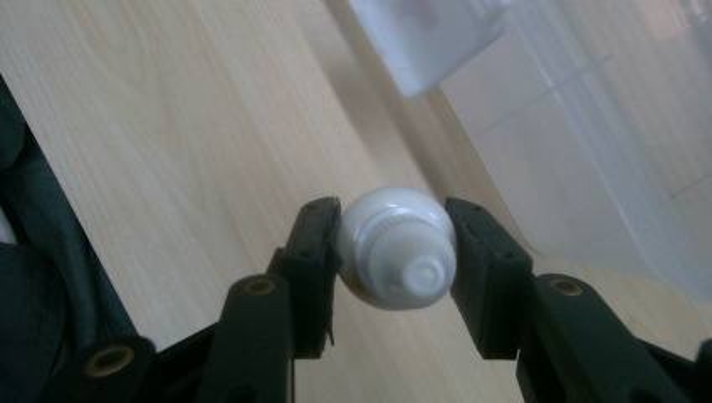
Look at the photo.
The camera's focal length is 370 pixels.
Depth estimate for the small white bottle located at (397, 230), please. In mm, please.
78 millimetres

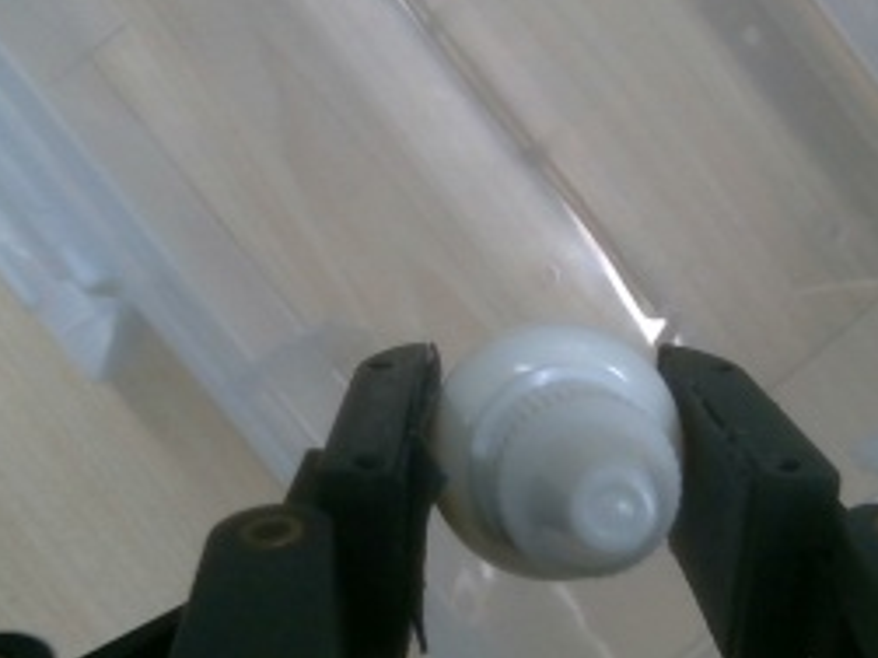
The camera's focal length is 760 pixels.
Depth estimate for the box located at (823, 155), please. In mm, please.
242 millimetres

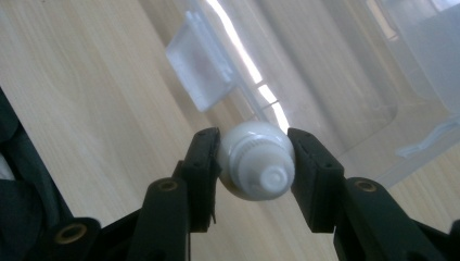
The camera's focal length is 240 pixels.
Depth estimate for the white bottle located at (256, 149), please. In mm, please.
79 millimetres

